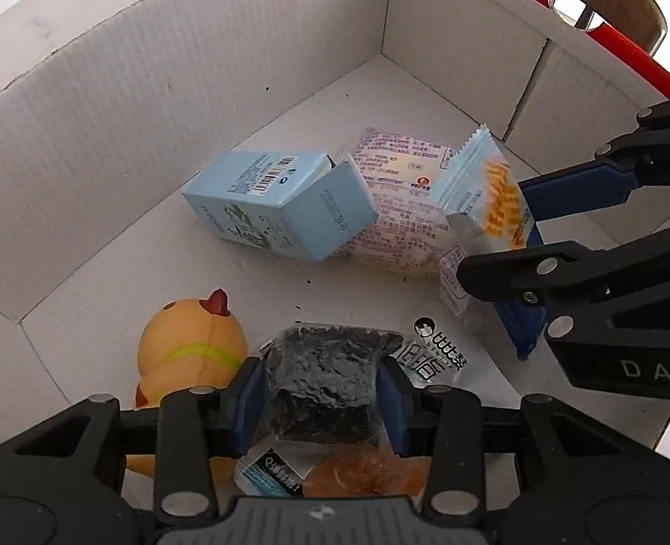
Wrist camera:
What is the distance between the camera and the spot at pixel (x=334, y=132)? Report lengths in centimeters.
About 25.2 centimeters.
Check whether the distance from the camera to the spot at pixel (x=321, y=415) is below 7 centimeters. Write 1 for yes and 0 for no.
0
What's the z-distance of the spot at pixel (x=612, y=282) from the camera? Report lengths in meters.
It's 0.102 meters away.
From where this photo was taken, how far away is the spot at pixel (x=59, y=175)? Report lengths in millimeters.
It's about 165 millimeters away.
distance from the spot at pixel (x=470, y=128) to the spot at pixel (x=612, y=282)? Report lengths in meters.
~0.181 meters
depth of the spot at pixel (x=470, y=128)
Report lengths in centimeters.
That's 25.9 centimeters.
